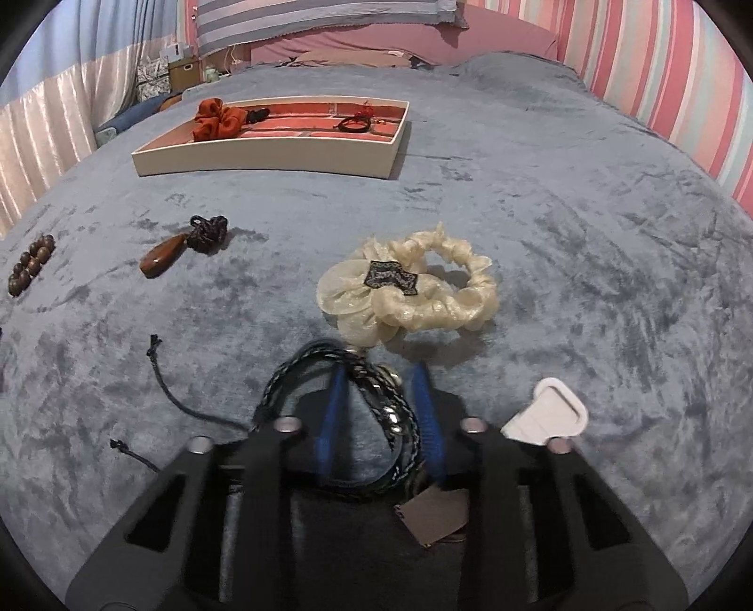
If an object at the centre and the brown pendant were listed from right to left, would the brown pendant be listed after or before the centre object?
after
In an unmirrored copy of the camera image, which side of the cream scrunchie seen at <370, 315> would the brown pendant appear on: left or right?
left
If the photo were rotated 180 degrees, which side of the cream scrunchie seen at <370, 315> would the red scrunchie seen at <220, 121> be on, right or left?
right
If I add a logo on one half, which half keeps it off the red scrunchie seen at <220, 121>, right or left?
right
